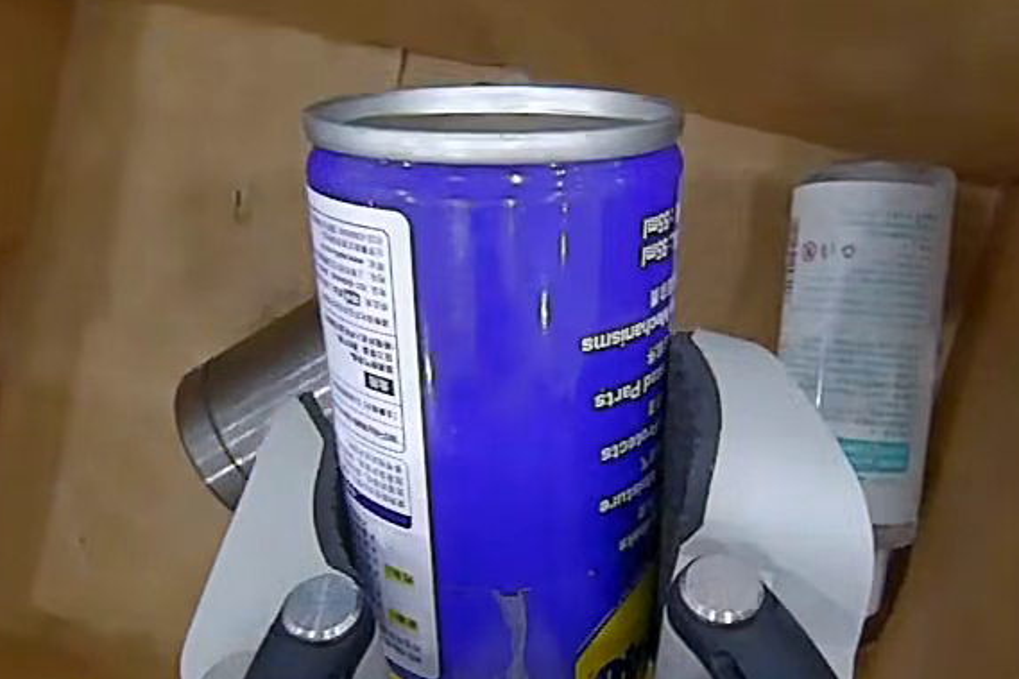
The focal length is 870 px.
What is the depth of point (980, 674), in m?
0.164
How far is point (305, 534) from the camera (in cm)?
10.1
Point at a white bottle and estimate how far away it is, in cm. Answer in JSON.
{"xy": [869, 233], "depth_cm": 20.5}
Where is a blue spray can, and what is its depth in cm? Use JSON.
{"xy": [488, 233], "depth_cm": 8.5}
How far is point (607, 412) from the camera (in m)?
0.098
